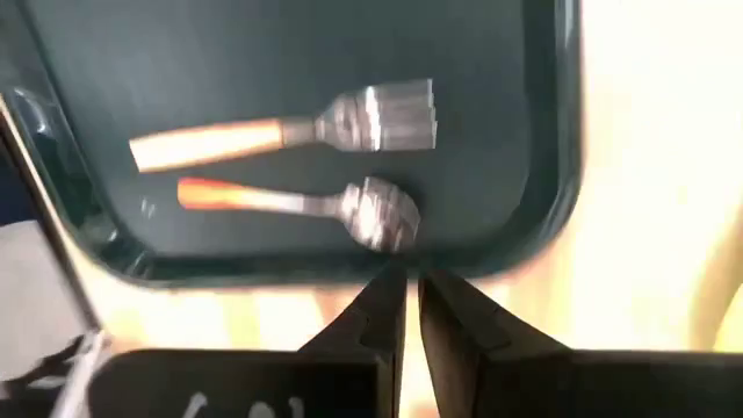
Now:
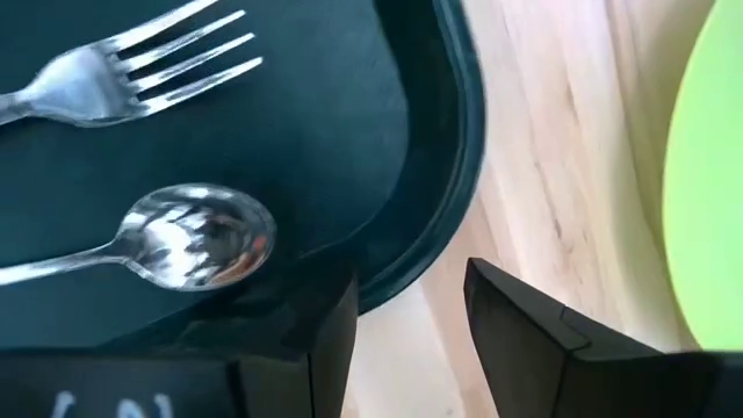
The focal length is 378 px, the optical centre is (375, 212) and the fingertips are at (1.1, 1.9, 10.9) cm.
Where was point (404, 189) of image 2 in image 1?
[510, 228]
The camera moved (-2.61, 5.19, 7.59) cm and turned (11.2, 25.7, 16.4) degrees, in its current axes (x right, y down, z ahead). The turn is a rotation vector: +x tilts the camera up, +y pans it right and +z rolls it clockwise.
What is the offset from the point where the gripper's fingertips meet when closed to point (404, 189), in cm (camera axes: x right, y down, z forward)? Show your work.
Match in image 1: (510, 228)
Lens distortion: small
Without the rotation = (510, 228) rotated by (-11.2, -25.7, -16.4) degrees = (347, 287)
Parallax in y = 287 - 189 = 98 px
Pixels from centre = 287 - 212 = 75 px
Depth = (focal length · move down - pixels from centre · move ahead) / parallax = (378 · 5.19 - 75 · 7.59) / 98 = (1961.82 - 569.25) / 98 = 1392.57 / 98 = 14.2 cm
Right of the camera = (x - centre x) · depth / focal length = (404 - 375) · 14.2 / 378 = 1.1 cm
Down from the camera = (y - centre y) · depth / focal length = (189 - 212) · 14.2 / 378 = -0.9 cm
From the fingertips = (right, down, depth) - fingertips = (1.1, -0.9, 14.2) - (1.1, 1.9, 10.9) = (0.0, -2.8, 3.3) cm
Between the fingers? no
